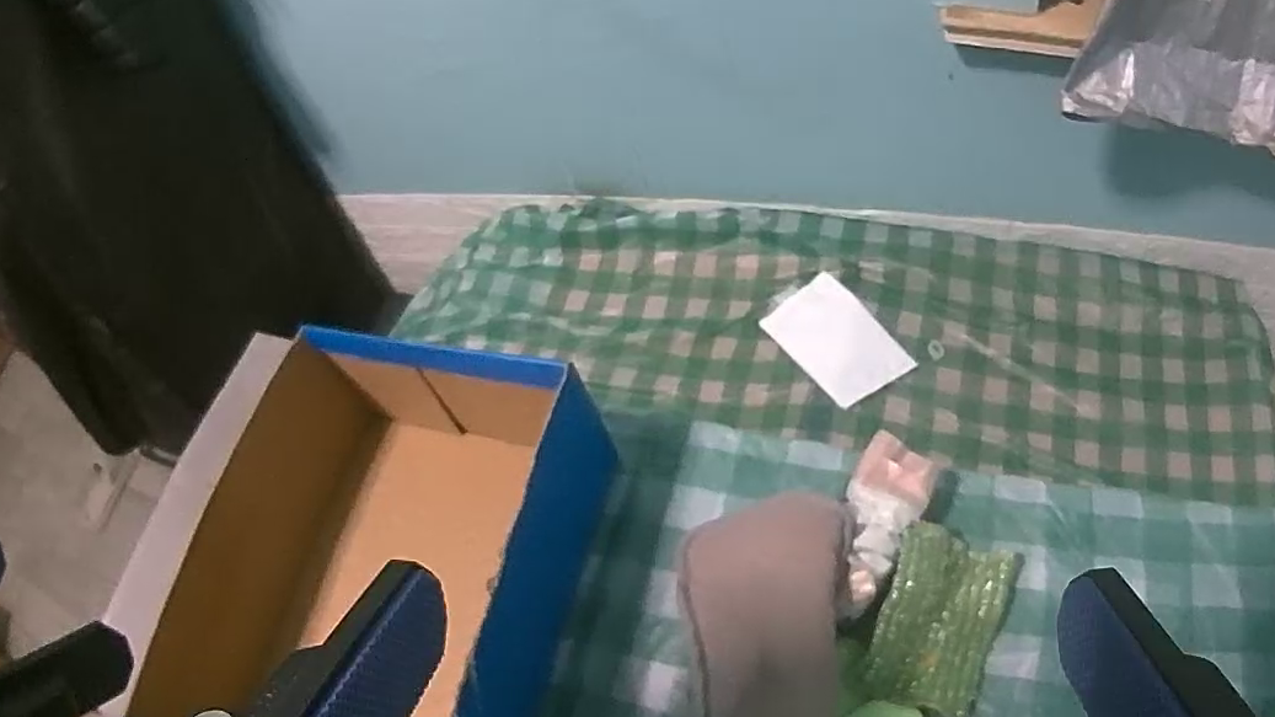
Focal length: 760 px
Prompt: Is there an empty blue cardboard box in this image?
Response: yes

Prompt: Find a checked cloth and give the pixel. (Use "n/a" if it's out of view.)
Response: x=1087, y=340

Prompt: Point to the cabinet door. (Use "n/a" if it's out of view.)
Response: n/a

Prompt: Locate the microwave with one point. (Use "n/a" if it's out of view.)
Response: n/a

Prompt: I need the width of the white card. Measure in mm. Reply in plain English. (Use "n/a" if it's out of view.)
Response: I'd say 118 mm.

